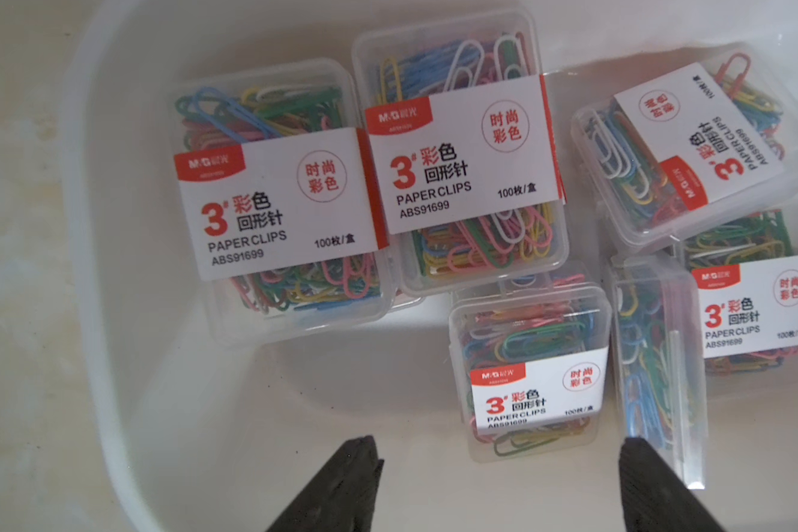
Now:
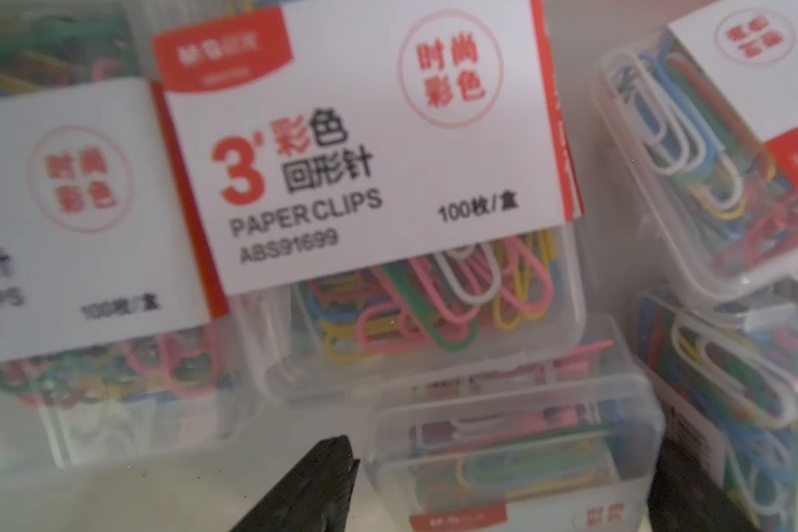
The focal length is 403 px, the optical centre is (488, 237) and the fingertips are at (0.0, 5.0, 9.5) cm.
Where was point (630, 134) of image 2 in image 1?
[591, 155]
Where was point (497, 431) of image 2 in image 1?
[520, 321]
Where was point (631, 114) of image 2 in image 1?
[592, 144]
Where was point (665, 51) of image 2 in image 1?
[612, 110]
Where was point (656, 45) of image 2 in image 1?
[607, 106]
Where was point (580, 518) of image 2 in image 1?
[567, 379]
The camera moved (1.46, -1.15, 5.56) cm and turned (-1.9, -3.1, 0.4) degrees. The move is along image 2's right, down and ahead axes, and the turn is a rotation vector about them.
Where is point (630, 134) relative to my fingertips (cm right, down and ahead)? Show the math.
Match in image 1: (591, 155)
Lens distortion: small
Corrected for the turn = (591, 155) rotated by (1.9, 3.1, -0.4) degrees = (615, 139)
Parallax in x = 615 - 630 = -15 px
Pixels from centre = 615 - 488 = 127 px
Depth = (focal length · move right - pixels from centre · move ahead) / parallax = (403 · 1.46 - 127 · 5.56) / (-15) = (588.38 - 706.12) / (-15) = -117.74 / (-15) = 7.8 cm
Right of the camera = (x - centre x) · depth / focal length = (630 - 488) · 7.8 / 403 = 2.7 cm
Down from the camera = (y - centre y) · depth / focal length = (134 - 237) · 7.8 / 403 = -2.0 cm
From the fingertips = (right, down, depth) - fingertips = (2.7, -2.0, 7.8) - (0.0, 5.0, 9.5) = (2.7, -7.0, -1.7) cm
Would the fingertips close on that exact spot? no
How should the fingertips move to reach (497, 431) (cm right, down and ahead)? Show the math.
Match in image 1: (520, 321)
Lens distortion: small
Corrected for the turn = (520, 321) rotated by (1.9, 3.1, -0.4) degrees = (542, 307)
Parallax in y = 307 - 431 = -124 px
Pixels from centre = 307 - 237 = 70 px
Depth = (focal length · move down - pixels from centre · move ahead) / parallax = (403 · (-1.15) - 70 · 5.56) / (-124) = (-463.45 - 389.2) / (-124) = -852.65 / (-124) = 6.9 cm
Right of the camera ≈ 0.2 cm
Down from the camera ≈ 3.1 cm
From the fingertips = (right, down, depth) - fingertips = (0.2, 3.1, 6.9) - (0.0, 5.0, 9.5) = (0.2, -1.9, -2.6) cm
Would the fingertips close on that exact spot? no
